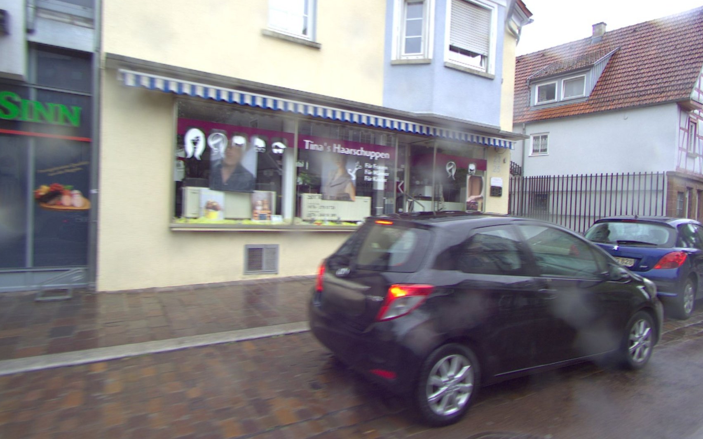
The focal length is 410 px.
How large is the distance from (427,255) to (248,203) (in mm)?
5055

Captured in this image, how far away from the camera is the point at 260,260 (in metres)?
7.52

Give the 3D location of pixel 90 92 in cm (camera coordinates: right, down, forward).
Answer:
(-397, -185, 605)

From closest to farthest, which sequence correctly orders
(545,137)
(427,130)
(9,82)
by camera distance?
(9,82)
(427,130)
(545,137)

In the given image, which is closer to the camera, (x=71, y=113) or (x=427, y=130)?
(x=71, y=113)

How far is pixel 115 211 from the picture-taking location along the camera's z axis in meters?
6.21

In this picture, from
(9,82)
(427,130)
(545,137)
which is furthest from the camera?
(545,137)

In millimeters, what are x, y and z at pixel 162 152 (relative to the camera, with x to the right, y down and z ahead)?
(-3070, -1057, 6509)

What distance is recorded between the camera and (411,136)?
9.64 metres

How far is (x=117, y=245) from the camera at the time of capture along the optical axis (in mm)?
6251

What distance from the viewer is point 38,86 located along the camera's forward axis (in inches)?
231

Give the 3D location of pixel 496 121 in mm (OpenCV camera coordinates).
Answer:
(3555, -2328, 10061)

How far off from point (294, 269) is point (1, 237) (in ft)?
15.0

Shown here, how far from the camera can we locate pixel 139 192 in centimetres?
638

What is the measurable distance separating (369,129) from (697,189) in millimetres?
18715

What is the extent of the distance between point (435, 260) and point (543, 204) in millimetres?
19495

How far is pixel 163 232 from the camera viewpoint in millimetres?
6573

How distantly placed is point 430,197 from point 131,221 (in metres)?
6.27

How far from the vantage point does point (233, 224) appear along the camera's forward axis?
7.08 metres

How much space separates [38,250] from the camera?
604 centimetres

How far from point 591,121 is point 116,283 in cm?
1998

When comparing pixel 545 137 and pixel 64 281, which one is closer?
pixel 64 281
